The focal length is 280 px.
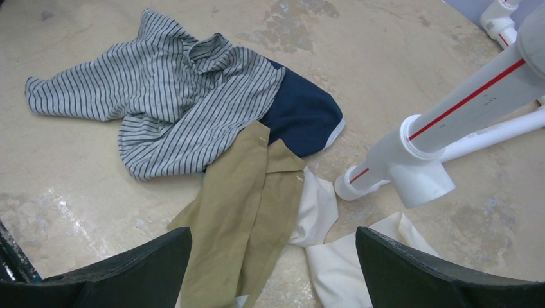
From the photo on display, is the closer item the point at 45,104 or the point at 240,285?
the point at 240,285

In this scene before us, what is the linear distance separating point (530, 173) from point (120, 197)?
0.547m

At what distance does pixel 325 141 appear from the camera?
36.3 cm

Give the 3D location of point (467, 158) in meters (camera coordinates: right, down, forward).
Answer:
(0.267, 0.001, 0.388)

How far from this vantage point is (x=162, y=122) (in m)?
0.336

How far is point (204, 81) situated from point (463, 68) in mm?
402

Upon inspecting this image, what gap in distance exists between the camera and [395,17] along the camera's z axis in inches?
18.16

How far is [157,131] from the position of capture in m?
0.329

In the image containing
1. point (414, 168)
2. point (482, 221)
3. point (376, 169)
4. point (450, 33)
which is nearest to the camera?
point (414, 168)

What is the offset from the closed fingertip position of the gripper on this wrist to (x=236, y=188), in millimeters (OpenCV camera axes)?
(-41, -3, 151)

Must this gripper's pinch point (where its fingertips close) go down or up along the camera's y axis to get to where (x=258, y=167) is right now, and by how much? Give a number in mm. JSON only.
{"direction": "up", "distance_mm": 26}

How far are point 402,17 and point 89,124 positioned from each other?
50.0 centimetres

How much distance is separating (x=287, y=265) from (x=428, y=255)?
0.794 ft

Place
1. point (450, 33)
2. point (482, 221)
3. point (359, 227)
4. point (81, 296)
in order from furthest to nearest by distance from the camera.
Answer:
point (450, 33)
point (482, 221)
point (359, 227)
point (81, 296)

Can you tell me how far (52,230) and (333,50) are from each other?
43.0 centimetres

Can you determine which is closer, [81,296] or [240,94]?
[81,296]

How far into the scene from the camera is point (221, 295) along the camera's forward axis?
0.282m

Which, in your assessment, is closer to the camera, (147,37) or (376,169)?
(376,169)

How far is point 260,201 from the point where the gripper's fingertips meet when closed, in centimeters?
16.3

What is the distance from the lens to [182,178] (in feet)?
1.106

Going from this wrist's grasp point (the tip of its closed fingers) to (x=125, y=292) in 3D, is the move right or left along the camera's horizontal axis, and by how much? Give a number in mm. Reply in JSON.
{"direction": "left", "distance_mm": 41}

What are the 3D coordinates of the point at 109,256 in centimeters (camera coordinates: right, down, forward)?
(-18.3, 10.8, 30.2)

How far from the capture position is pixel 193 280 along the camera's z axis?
11.24 inches

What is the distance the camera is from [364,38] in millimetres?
438

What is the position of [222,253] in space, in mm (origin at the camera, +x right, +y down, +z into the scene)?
(-59, 103, 298)

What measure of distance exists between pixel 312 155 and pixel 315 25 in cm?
21.7

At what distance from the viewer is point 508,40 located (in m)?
0.444
